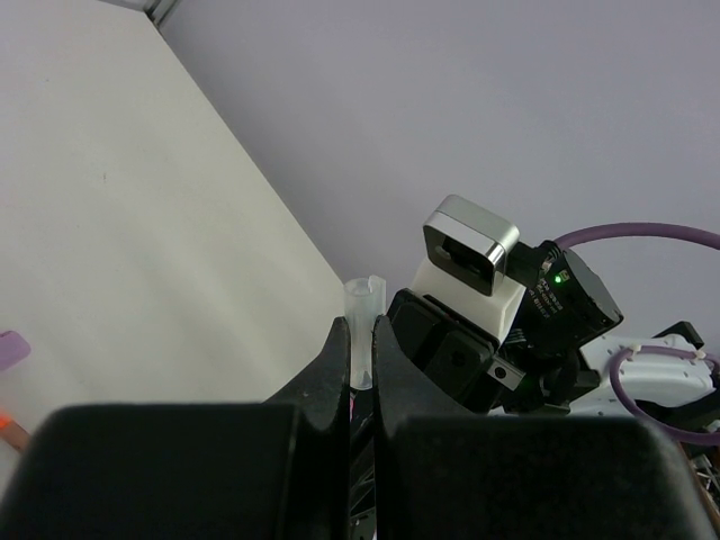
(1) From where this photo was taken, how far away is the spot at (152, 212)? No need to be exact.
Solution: roughly 51cm
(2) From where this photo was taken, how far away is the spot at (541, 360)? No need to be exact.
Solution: roughly 31cm
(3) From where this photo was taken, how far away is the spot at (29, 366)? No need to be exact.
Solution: roughly 33cm
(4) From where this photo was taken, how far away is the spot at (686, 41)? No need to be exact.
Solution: roughly 56cm
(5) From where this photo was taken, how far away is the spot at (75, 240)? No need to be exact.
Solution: roughly 42cm
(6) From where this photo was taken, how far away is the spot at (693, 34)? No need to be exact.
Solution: roughly 56cm
